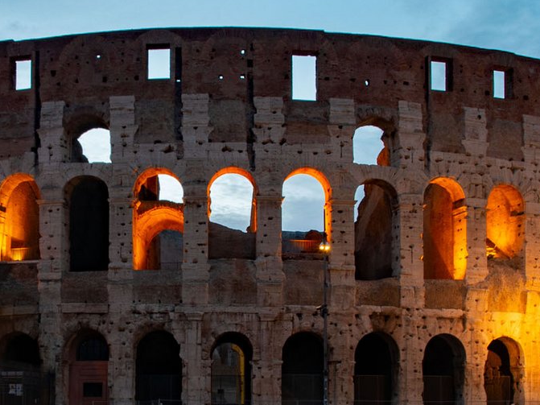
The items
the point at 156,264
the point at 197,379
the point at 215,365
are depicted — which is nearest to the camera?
the point at 197,379

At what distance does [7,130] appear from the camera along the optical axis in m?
42.0

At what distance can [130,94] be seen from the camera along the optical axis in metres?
41.2

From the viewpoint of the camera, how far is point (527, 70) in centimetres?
4493

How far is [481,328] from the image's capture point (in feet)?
138

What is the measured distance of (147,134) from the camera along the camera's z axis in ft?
135

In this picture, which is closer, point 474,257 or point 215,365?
point 474,257

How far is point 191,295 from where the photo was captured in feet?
131

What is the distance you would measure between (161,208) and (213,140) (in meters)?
6.14

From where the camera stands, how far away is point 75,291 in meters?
40.2

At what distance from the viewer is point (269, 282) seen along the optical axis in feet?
131

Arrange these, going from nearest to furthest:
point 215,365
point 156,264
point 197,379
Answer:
point 197,379 < point 156,264 < point 215,365

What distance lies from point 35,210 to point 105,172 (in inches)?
191

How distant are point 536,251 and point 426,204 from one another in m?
4.49

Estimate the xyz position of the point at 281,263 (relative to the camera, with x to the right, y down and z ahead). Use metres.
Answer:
(0.37, 2.10, 40.27)

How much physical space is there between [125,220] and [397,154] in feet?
32.6

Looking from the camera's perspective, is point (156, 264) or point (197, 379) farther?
point (156, 264)

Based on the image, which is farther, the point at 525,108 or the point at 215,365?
the point at 215,365

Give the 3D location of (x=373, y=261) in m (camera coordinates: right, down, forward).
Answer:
(3.92, 2.25, 45.23)

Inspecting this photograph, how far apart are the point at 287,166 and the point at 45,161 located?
8586mm

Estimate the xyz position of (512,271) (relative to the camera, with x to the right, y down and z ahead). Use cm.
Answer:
(876, 252, 4319)

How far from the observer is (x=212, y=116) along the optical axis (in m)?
41.0

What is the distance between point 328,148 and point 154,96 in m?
6.37
